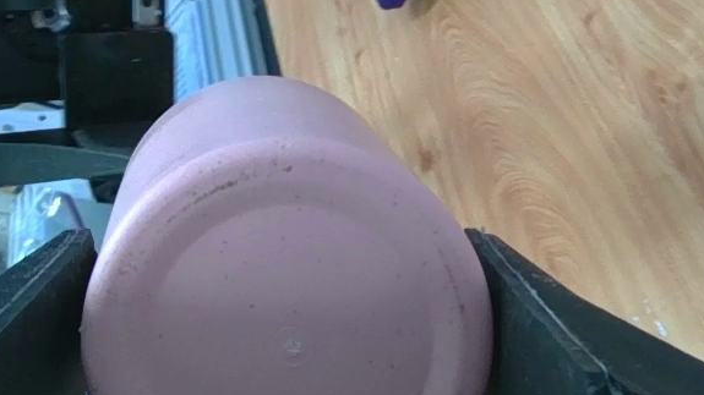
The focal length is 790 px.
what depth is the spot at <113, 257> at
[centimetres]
Roughly 11.3 cm from the viewpoint.
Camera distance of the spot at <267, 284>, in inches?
4.6 in or so.
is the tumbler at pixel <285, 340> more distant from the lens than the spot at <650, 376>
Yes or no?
Yes.
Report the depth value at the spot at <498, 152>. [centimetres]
Its depth is about 51.1 cm.
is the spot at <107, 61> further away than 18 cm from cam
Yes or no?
Yes.
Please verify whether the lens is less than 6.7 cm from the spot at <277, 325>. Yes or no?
No.
